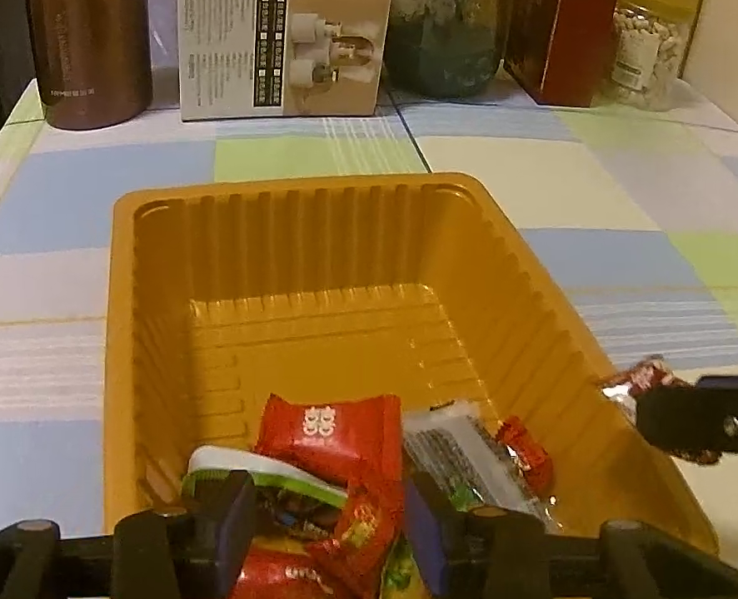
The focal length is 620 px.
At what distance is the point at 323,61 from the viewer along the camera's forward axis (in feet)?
1.735

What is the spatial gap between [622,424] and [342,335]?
0.167 m

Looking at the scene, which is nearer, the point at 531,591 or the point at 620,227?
the point at 531,591

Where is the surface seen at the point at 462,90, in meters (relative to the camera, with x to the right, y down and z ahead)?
(0.096, -0.213, 0.605)

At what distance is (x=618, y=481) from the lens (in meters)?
0.241

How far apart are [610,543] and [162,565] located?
6.7 centimetres

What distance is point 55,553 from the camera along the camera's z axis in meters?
0.080

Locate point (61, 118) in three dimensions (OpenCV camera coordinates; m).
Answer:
(-0.283, -0.173, 0.513)

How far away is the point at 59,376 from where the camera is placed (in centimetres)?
30.8

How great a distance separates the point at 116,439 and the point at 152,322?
0.291ft

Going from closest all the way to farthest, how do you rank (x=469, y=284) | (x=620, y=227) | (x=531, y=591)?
(x=531, y=591), (x=469, y=284), (x=620, y=227)

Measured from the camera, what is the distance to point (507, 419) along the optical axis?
0.289 meters

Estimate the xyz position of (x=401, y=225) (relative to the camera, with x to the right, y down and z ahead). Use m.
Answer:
(0.020, -0.045, 0.374)

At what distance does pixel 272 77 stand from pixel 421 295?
26.8 centimetres

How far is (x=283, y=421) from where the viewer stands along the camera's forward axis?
27.4cm

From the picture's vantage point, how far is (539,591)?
0.241 ft

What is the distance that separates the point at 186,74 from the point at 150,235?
0.828 ft

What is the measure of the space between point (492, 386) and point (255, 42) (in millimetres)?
361

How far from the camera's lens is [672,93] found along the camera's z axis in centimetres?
72.8

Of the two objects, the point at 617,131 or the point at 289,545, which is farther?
the point at 617,131

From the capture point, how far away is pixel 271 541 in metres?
0.238

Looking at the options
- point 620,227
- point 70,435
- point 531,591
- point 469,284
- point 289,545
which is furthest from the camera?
point 620,227

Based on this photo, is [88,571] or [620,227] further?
[620,227]
